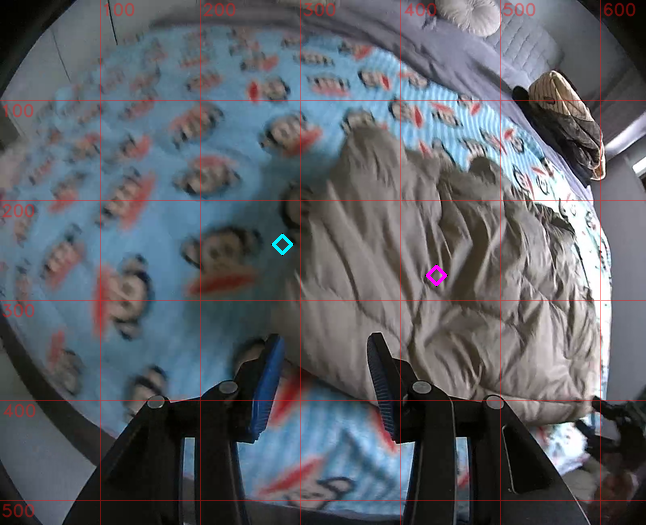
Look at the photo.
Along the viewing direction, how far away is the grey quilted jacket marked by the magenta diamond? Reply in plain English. Looks like 21.7 cm.
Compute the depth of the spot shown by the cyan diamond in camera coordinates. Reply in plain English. About 23.8 cm.
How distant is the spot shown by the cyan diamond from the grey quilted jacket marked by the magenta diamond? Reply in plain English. About 15.0 cm apart.
